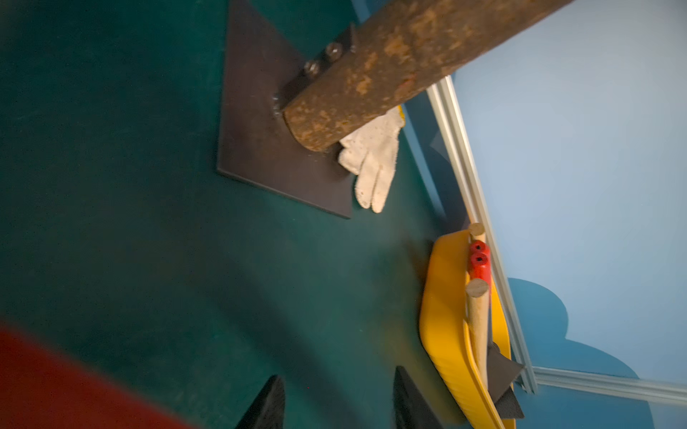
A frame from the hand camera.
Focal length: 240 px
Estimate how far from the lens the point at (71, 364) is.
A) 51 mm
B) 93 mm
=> B
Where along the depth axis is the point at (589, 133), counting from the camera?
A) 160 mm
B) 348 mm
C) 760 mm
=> B
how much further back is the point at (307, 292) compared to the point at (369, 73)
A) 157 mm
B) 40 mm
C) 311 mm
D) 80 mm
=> B
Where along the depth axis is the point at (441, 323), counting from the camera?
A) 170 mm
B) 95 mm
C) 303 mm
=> C
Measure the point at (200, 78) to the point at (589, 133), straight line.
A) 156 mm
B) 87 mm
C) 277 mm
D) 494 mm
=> D
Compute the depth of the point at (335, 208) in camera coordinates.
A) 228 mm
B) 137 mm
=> A
